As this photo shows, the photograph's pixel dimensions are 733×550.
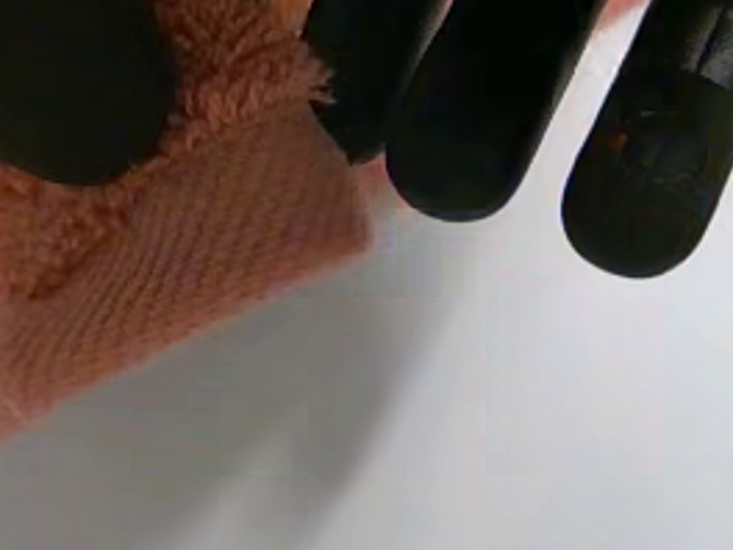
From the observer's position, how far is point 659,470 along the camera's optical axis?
0.240 metres

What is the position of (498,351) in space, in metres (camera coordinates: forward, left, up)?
(0.226, -0.027, -0.015)

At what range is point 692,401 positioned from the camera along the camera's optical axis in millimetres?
260

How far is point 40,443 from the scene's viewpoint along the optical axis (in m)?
0.158

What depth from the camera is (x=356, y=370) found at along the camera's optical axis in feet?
0.660

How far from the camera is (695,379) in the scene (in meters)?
0.264

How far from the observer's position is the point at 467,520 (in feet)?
0.662

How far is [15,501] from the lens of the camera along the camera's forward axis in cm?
15.3

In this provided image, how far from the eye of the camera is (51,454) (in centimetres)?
15.9

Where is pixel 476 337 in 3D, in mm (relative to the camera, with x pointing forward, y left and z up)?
(224, -22, -13)

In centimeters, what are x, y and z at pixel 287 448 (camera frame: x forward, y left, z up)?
(18.4, 1.3, -2.9)

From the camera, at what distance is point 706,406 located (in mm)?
262
